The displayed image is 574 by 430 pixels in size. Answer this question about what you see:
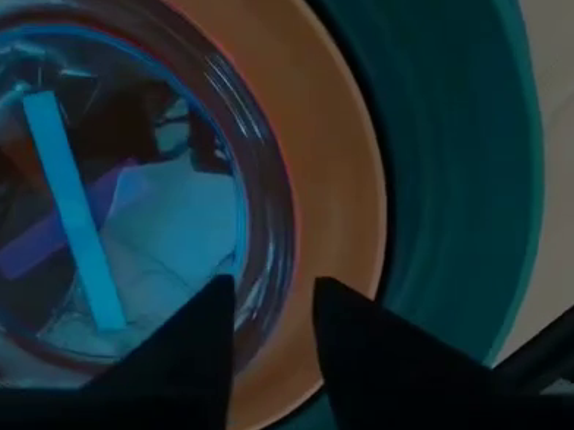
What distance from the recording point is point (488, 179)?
0.411 feet

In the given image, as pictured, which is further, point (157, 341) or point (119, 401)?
point (157, 341)

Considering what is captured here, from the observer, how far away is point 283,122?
138mm

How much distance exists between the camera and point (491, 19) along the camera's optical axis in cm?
11.0

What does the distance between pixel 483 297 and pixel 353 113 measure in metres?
0.061

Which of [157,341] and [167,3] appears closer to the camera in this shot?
[157,341]

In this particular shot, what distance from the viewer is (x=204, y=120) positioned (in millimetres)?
145

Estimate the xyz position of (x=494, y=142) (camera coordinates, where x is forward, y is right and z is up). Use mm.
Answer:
(122, 50, 18)

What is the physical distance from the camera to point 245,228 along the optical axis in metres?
0.152

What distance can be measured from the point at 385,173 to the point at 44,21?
0.112 metres

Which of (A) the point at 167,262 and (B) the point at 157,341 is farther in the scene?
(A) the point at 167,262

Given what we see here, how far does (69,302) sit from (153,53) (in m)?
0.090

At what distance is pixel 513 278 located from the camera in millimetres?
130

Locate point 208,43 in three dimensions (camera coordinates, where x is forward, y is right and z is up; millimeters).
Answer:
(133, -22, 49)

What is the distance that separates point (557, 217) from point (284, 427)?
4.55 inches

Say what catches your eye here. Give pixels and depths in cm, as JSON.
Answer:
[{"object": "small cyan plate", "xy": [59, 183], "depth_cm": 15.3}, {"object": "terracotta plate", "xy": [343, 228], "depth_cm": 14.1}, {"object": "dark teal plate", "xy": [454, 170], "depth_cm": 12.9}]

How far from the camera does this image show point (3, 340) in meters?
0.162

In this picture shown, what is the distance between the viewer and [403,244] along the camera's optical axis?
0.460ft
